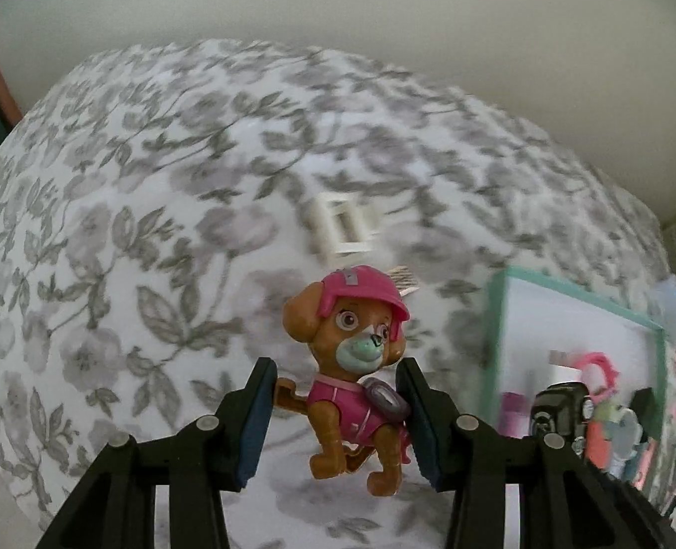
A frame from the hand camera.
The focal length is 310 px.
(1) Say the depth of point <366, 131>. (in centimetres)
Solution: Looks like 29.2 cm.
(2) I'd like to know how much farther point <301, 275> is than the toy car seen at <561, 413> from where the camera is. (in centimetres)
Solution: Point <301, 275> sits 12.0 cm further back.
(3) What's the additional depth of point <530, 262> compared with point <278, 434>, in centimetres?
Solution: Something like 7.2 cm.
(4) Distance of point <129, 335> from the lens, in centimetres?
Solution: Looks like 19.3 cm.
(5) Checking: how far is the toy car seen at <561, 413> from point <453, 453>, in centimetres?
Solution: Approximately 8.7 cm.
(6) What's the z-distance of point <453, 453> from the camera, in centimetres?
Solution: The camera is 6.8 cm from point <453, 453>.
(7) What is the depth value of point <117, 368>, in centimetres?
Solution: The depth is 18.1 cm.
